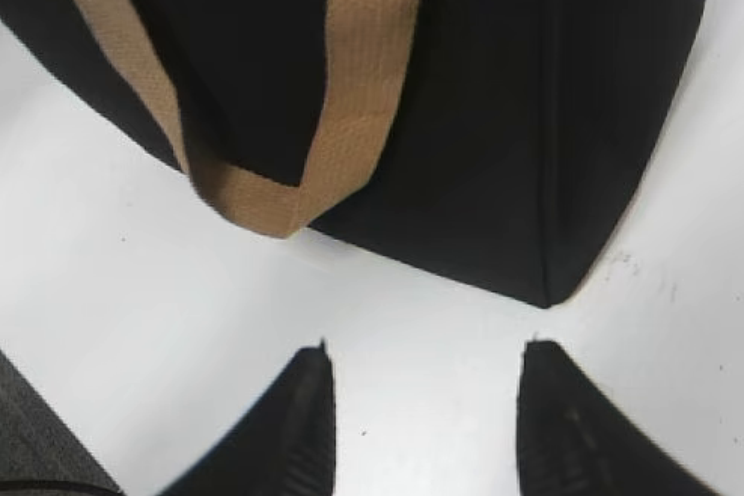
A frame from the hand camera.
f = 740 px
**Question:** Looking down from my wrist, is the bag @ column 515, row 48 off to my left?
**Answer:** no

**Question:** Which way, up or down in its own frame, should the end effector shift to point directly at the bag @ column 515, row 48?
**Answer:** up

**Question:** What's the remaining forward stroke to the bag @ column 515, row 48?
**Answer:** roughly 10 cm

